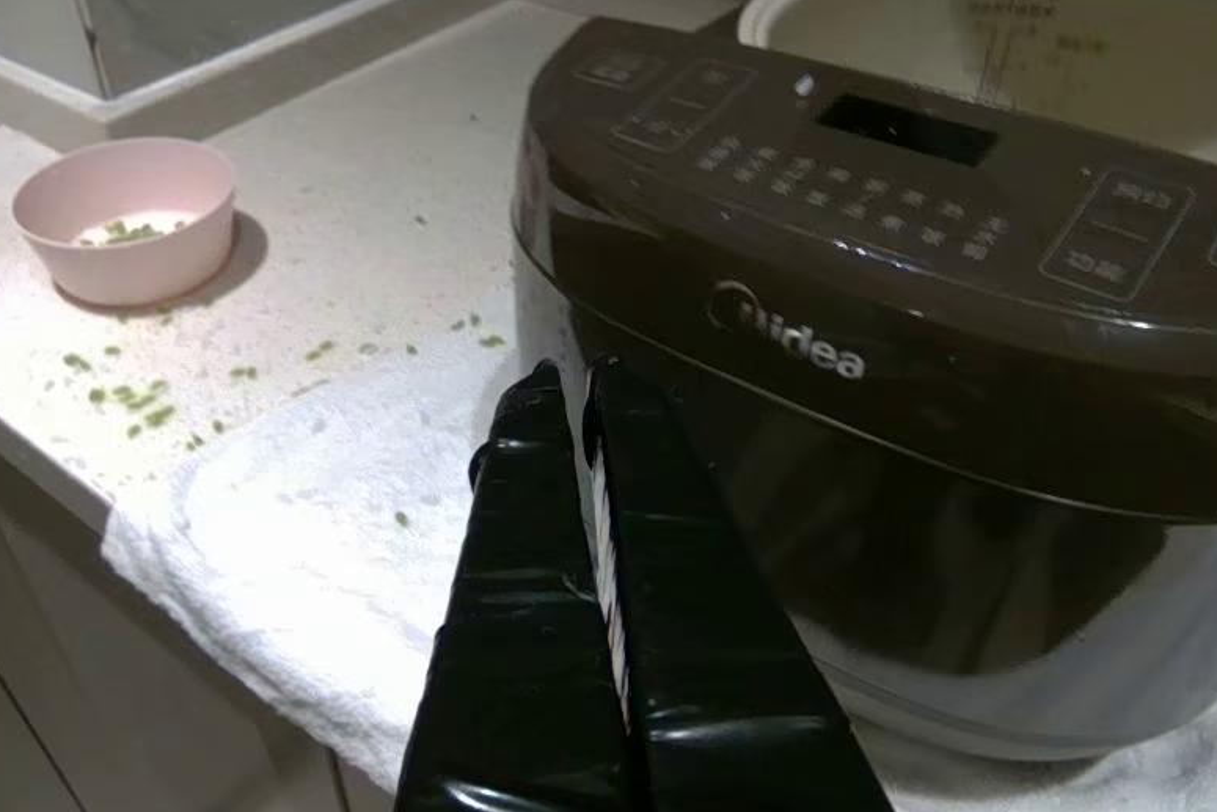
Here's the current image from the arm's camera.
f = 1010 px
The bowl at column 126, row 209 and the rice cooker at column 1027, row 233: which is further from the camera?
The bowl
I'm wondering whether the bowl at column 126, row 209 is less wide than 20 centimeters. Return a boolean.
True
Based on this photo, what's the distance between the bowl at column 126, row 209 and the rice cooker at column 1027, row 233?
20.3 inches
